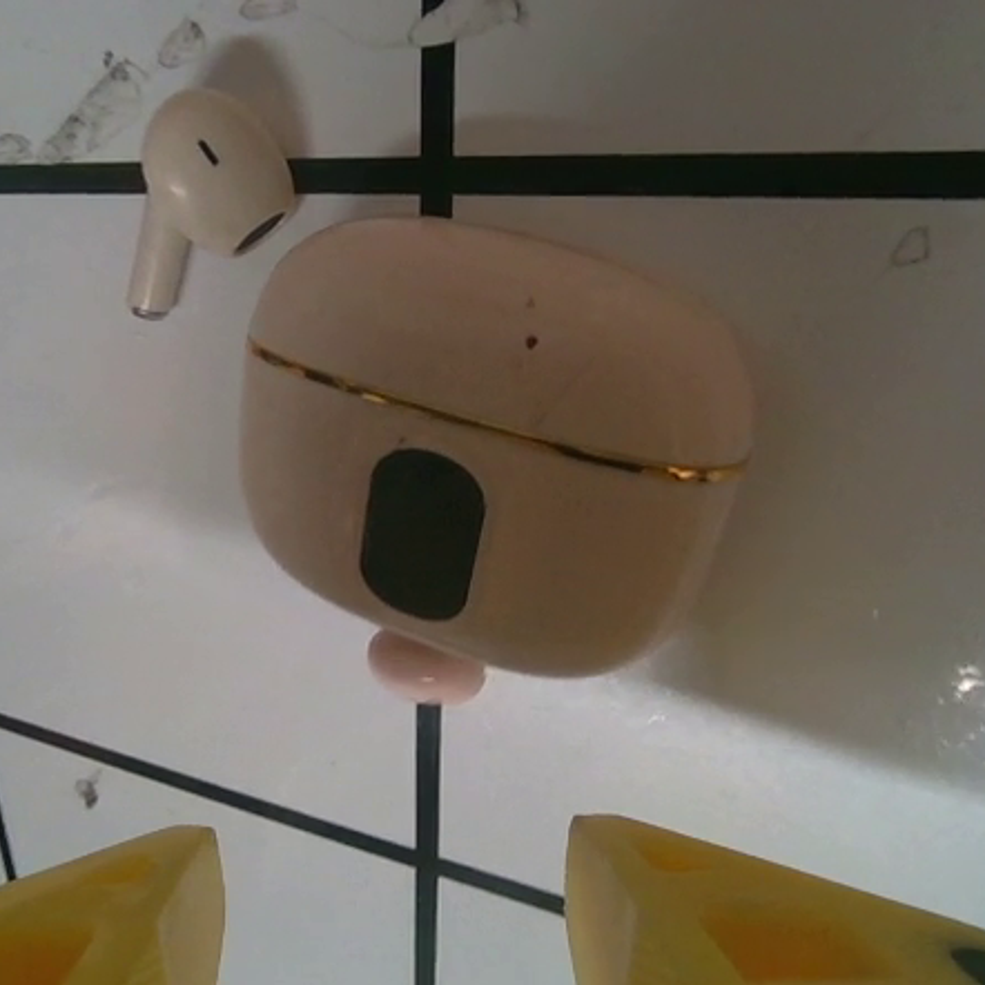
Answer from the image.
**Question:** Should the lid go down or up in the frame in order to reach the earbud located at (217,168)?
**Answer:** up

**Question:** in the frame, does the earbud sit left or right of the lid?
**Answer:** left

